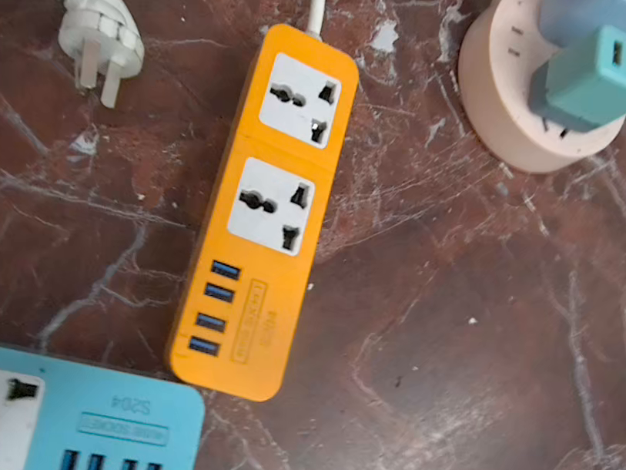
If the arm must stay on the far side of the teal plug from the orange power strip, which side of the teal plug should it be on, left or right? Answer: right
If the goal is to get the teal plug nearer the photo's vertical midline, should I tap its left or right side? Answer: right
